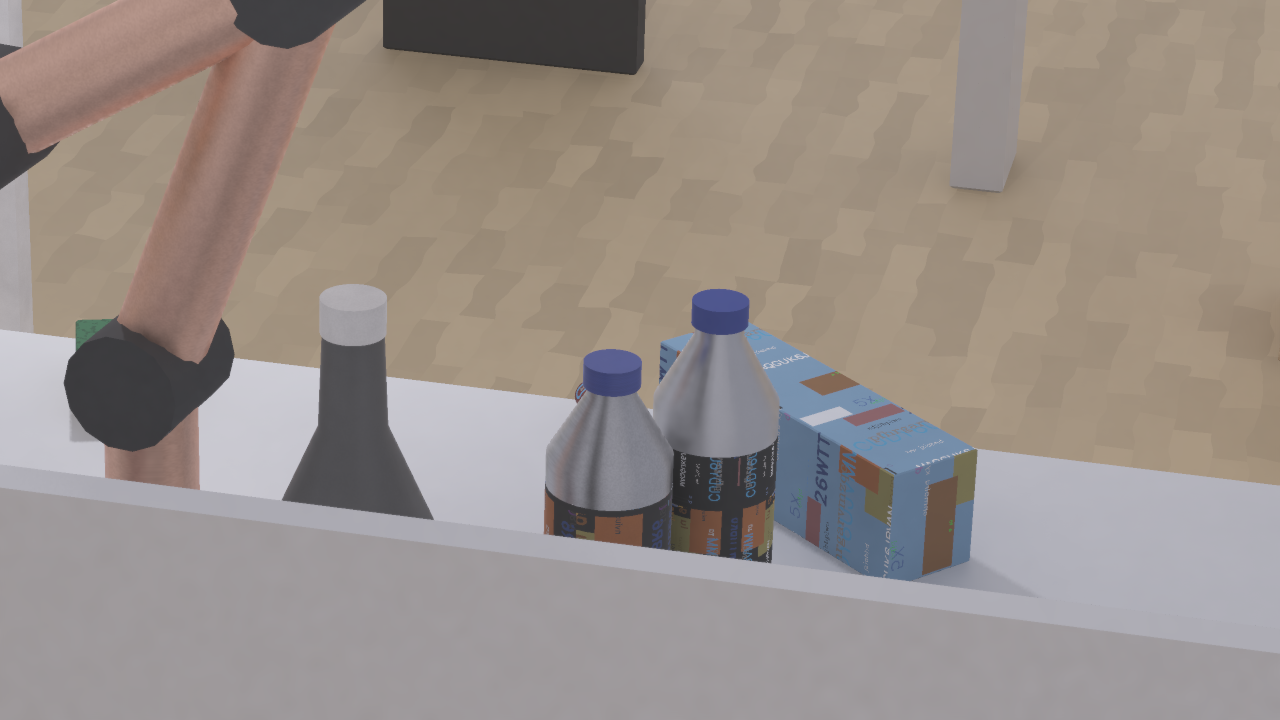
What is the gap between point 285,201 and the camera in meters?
4.602

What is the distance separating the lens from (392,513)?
1785 millimetres

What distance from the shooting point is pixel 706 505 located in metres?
2.073

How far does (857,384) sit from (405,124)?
2640mm

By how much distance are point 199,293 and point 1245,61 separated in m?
3.324

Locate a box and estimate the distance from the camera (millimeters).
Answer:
(861, 469), 2162 millimeters

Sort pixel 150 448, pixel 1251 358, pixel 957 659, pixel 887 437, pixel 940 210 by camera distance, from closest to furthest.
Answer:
pixel 957 659 → pixel 150 448 → pixel 887 437 → pixel 1251 358 → pixel 940 210

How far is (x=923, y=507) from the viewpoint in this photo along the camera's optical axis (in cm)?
216.3

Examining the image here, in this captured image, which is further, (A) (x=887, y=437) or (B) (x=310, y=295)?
(B) (x=310, y=295)

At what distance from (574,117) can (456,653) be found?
3.301m

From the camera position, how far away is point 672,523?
2.086 meters

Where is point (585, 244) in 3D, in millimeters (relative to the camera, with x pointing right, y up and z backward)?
(-62, 132, -4514)

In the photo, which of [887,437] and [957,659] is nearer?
[957,659]

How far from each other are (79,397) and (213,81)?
0.626ft

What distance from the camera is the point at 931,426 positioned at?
2.197 m

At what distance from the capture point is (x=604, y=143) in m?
4.798

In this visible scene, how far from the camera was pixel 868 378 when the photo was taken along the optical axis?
4.209 meters

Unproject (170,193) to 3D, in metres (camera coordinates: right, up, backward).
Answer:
(-0.233, 0.083, -1.964)
